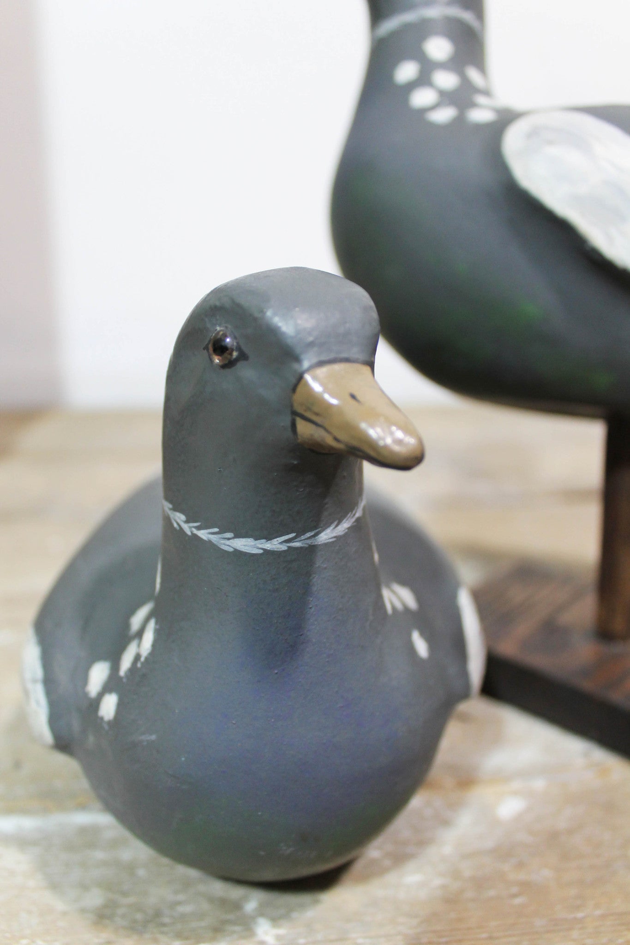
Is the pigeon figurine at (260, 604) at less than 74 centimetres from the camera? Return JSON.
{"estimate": true}
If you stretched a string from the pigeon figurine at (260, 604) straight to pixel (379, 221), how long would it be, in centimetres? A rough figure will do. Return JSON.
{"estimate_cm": 16}
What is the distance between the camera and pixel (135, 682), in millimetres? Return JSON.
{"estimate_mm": 428}
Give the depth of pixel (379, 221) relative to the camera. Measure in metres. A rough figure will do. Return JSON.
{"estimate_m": 0.50}
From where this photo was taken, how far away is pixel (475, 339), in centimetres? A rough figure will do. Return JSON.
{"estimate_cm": 49}
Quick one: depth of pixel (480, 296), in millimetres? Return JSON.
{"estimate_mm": 482}
